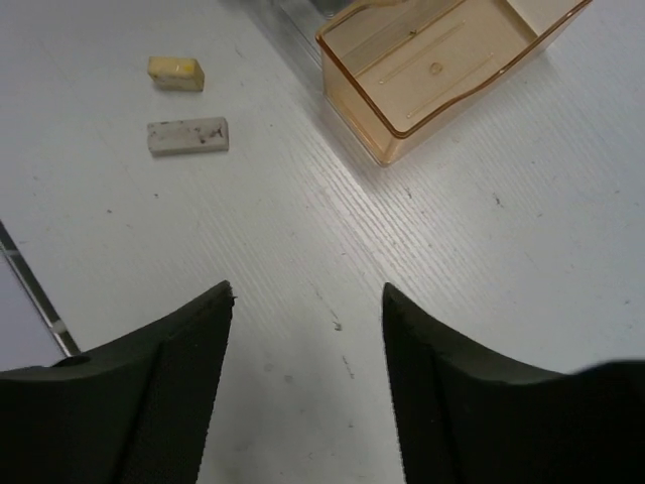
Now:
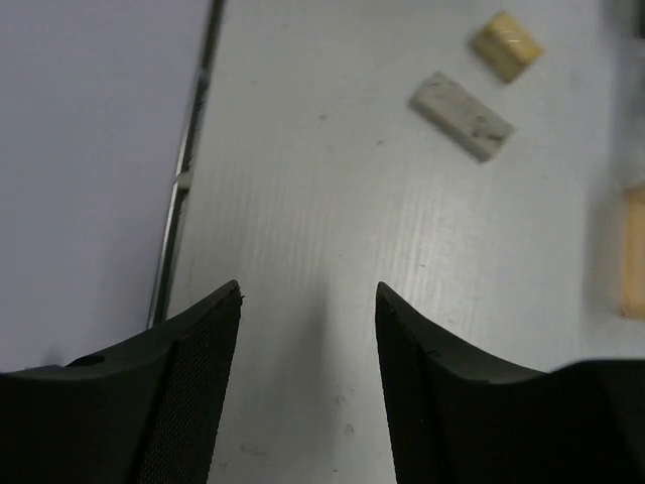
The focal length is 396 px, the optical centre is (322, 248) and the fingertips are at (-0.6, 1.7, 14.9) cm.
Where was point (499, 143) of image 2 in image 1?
[221, 133]
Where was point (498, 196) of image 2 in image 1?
[254, 162]
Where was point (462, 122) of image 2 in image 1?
[188, 141]
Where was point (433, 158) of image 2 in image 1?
[198, 176]
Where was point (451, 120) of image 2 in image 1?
[180, 146]
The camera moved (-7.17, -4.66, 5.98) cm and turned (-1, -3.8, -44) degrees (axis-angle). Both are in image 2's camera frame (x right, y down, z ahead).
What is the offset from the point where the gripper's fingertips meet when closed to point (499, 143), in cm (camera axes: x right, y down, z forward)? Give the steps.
Same point in image 1: (221, 133)
Lens distortion: small
Without the rotation = (221, 133) rotated by (1, 3.8, 44) degrees = (356, 98)
Disparity in x = 356 - 499 = -143 px
Pixels from centre = 356 - 322 = 34 px
Depth = (focal length * move right - pixels from centre * move ahead) / disparity = (396 * (-7.17) - 34 * 5.98) / (-143) = (-2839.32 - 203.32) / (-143) = -3042.64 / (-143) = 21.3 cm
Right of the camera = (x - centre x) * depth / focal length = (499 - 322) * 21.3 / 396 = 9.5 cm
Down from the camera = (y - centre y) * depth / focal length = (143 - 248) * 21.3 / 396 = -5.6 cm
From the fingertips = (right, down, depth) - fingertips = (9.5, -5.6, 21.3) - (-0.6, 1.7, 14.9) = (10.1, -7.3, 6.4) cm
Would the fingertips close on that exact spot? no
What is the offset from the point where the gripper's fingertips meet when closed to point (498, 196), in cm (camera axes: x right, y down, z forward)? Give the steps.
Same point in image 1: (254, 162)
Lens distortion: small
Without the rotation = (254, 162) rotated by (1, 3.8, 44) degrees = (359, 142)
Disparity in x = 359 - 498 = -139 px
Pixels from centre = 359 - 322 = 37 px
Depth = (focal length * move right - pixels from centre * move ahead) / disparity = (396 * (-7.17) - 37 * 5.98) / (-139) = (-2839.32 - 221.26) / (-139) = -3060.58 / (-139) = 22.0 cm
Right of the camera = (x - centre x) * depth / focal length = (498 - 322) * 22.0 / 396 = 9.8 cm
Down from the camera = (y - centre y) * depth / focal length = (196 - 248) * 22.0 / 396 = -2.9 cm
From the fingertips = (right, down, depth) - fingertips = (9.8, -2.9, 22.0) - (-0.6, 1.7, 14.9) = (10.4, -4.6, 7.1) cm
Would the fingertips close on that exact spot? no
